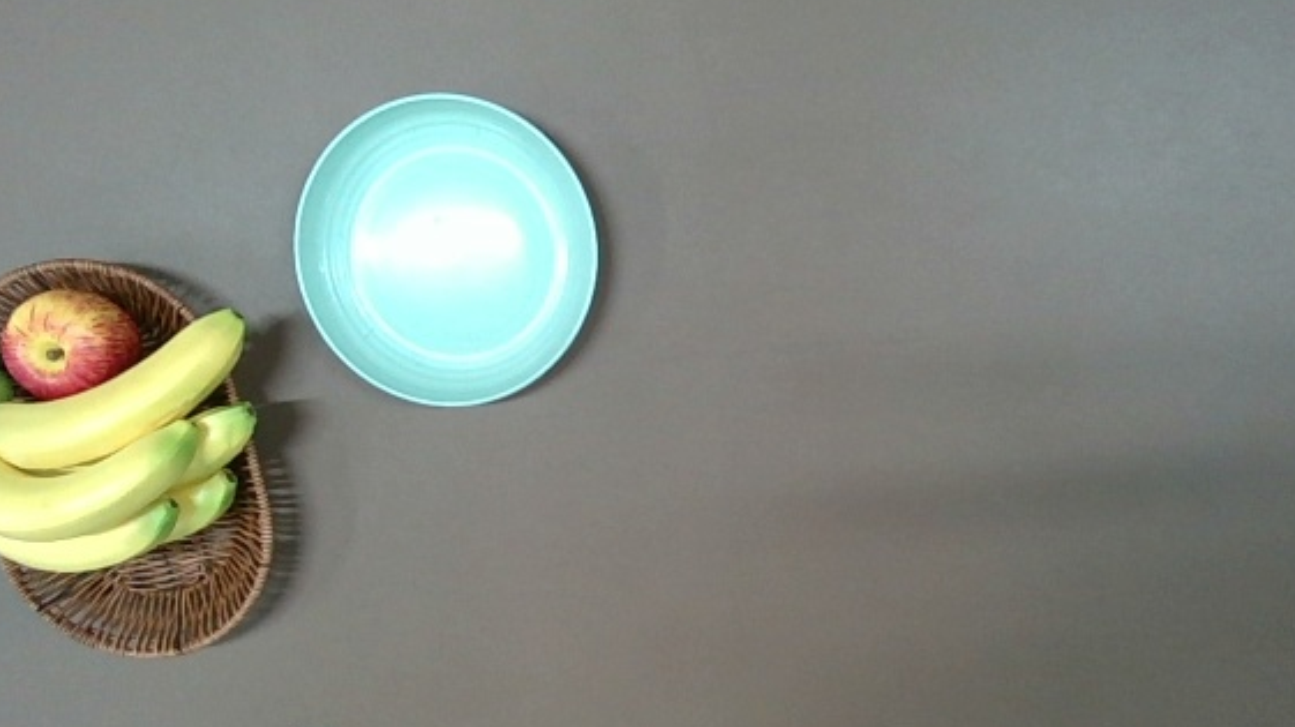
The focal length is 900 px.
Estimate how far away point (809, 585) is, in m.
0.638
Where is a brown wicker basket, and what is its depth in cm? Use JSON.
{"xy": [190, 591], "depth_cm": 64.7}
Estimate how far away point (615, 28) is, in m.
0.569
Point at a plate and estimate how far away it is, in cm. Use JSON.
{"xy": [448, 245], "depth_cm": 59.2}
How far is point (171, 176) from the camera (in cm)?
59.7
